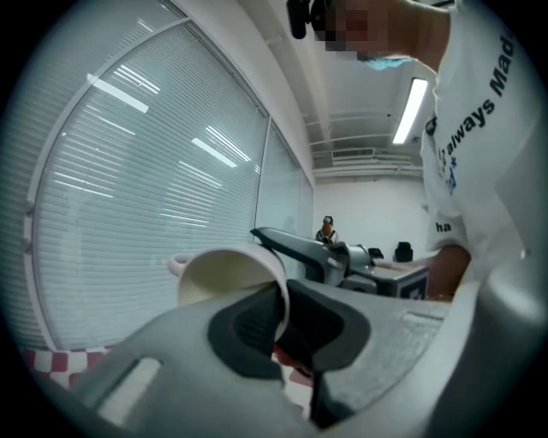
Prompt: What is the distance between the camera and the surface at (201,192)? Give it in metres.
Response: 0.606

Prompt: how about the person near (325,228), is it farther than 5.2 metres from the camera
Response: no

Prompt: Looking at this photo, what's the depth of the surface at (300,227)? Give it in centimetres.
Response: 222.2

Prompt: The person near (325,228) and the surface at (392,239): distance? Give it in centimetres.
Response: 185.1

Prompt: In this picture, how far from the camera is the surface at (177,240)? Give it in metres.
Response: 0.488

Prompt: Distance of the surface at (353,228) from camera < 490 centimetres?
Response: yes

